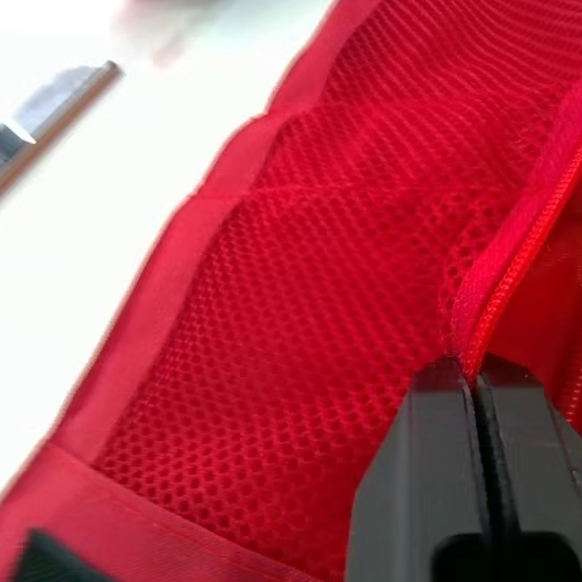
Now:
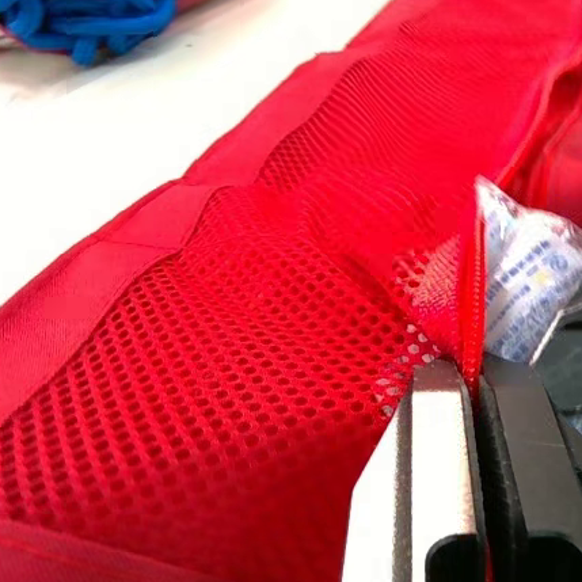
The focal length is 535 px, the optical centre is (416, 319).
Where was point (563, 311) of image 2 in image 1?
moved
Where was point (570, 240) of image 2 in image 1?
moved
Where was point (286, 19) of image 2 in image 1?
out of view
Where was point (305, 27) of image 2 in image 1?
out of view
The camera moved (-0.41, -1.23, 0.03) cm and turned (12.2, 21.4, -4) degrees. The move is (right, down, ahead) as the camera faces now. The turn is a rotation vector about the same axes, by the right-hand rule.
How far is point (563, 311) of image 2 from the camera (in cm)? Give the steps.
In image 1: it moved, so can't triangulate
Estimated depth ≈ 9.4 cm
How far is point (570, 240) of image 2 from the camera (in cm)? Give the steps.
In image 1: it moved, so can't triangulate
Estimated depth ≈ 10.1 cm
